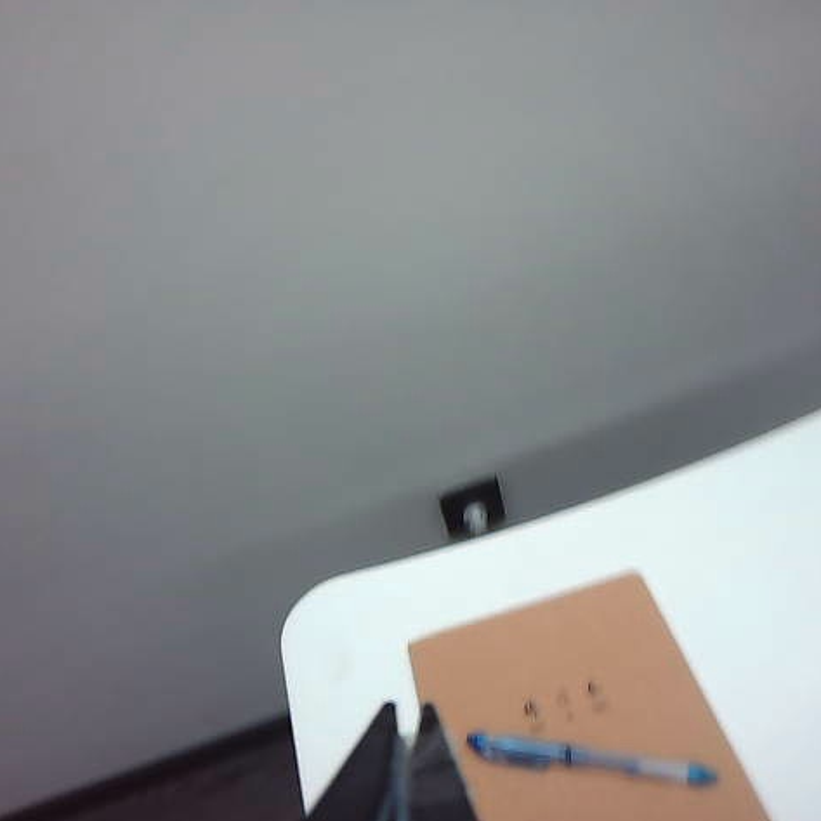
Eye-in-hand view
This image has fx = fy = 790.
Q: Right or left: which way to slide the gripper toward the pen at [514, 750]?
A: Right.
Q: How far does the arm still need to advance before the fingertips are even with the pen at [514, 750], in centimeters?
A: ~26.6 centimetres.
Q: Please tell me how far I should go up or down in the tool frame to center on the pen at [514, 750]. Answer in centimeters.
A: 34.0 centimetres down.
